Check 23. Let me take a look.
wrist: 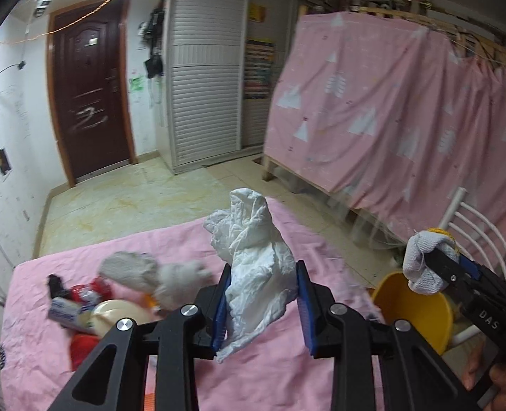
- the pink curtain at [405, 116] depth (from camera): 971mm
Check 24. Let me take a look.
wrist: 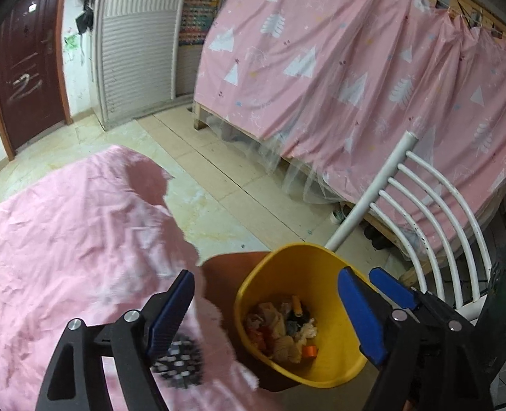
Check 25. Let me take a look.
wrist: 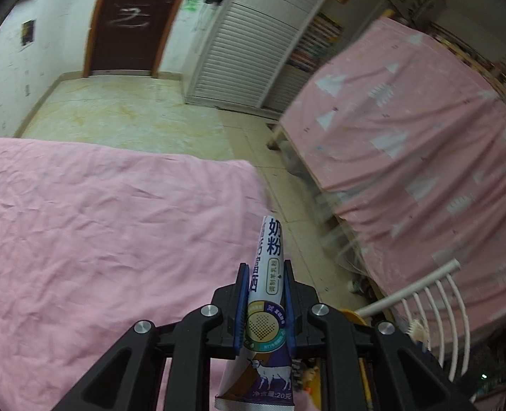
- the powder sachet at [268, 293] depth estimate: 96mm
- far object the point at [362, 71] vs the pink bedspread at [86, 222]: The point at [362, 71]
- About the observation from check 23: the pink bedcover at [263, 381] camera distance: 165mm
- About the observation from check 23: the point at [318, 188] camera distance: 1511mm
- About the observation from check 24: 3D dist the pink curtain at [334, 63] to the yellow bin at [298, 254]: 1021mm
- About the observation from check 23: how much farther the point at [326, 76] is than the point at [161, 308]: 1027mm
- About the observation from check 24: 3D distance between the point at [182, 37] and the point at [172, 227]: 2135mm
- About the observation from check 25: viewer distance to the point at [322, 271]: 1268mm
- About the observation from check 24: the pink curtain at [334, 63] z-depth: 884mm
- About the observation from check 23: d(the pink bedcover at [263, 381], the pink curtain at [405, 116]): 1387mm
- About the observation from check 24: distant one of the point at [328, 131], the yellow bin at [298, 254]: The point at [328, 131]
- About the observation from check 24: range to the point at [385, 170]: 377mm
